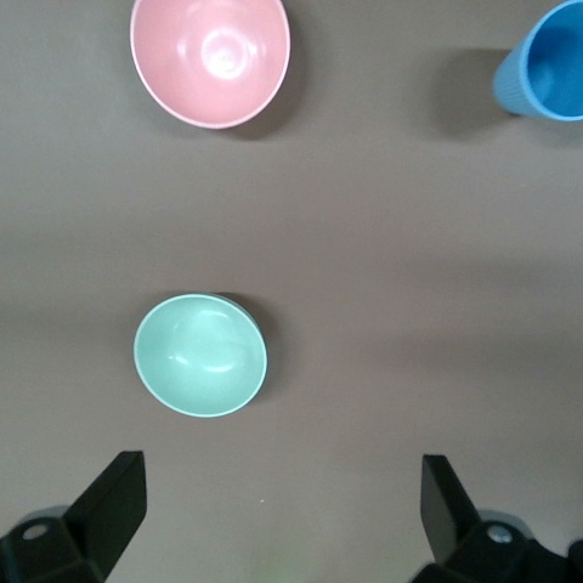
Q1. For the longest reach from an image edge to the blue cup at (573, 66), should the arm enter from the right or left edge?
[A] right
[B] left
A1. [B] left

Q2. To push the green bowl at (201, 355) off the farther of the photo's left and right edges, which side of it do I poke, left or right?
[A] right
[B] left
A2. [B] left

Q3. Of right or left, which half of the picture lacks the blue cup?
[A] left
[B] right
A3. [A] left

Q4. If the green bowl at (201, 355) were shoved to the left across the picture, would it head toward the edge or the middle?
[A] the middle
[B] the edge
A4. [B] the edge

